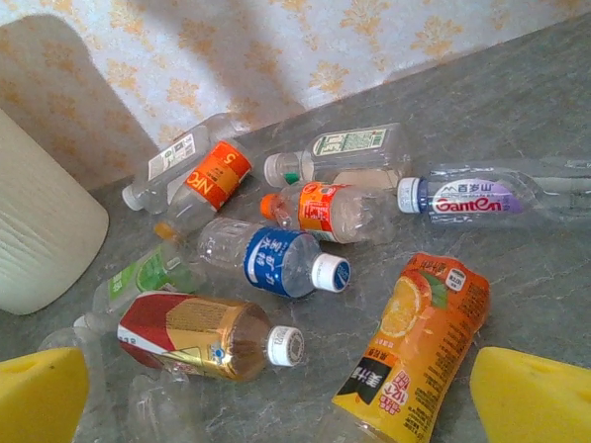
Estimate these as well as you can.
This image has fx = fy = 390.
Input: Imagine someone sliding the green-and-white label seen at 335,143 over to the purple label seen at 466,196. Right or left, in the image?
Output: Right
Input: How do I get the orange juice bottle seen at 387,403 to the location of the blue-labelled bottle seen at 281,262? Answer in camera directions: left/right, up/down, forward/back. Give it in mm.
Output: 62 mm left; 72 mm up; 108 mm forward
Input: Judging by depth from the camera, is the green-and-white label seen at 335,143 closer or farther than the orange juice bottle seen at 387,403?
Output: Farther
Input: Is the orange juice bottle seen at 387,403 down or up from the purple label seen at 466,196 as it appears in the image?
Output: Down
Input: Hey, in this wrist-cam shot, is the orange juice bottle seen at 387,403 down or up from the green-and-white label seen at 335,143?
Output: Down
